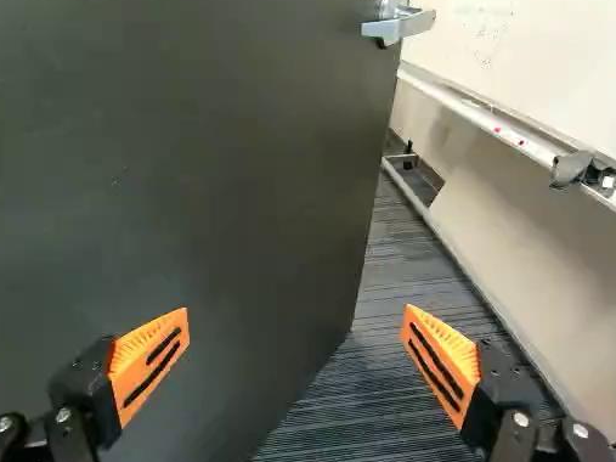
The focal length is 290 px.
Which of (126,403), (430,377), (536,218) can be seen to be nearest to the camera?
(126,403)

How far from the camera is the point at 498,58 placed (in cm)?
103.0

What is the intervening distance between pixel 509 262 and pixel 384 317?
0.523m

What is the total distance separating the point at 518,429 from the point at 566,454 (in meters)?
0.016

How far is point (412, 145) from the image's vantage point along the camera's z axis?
2280 millimetres

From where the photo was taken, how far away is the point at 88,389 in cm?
10.0

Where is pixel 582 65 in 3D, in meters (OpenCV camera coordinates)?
(0.676, -0.409, 0.764)

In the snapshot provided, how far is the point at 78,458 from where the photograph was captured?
0.080m

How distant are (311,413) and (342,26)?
1.014 metres

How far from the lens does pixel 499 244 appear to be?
1.216 m

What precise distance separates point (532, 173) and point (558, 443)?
1.248 metres

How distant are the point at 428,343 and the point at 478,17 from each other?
1366mm

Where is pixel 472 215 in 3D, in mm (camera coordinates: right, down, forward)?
(747, -68, 1383)

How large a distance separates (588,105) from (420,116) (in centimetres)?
145.7

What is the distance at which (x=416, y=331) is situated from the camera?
0.550 ft

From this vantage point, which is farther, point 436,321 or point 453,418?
point 436,321

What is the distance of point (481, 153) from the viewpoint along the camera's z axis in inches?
53.86

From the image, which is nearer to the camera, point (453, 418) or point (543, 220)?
point (453, 418)

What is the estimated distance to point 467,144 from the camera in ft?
5.399

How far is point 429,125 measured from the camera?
79.76 inches

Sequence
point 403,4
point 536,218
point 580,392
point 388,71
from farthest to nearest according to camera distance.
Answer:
point 536,218
point 580,392
point 388,71
point 403,4

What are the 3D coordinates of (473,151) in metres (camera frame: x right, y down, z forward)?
(0.772, -0.372, 1.435)

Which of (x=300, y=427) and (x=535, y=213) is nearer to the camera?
(x=300, y=427)
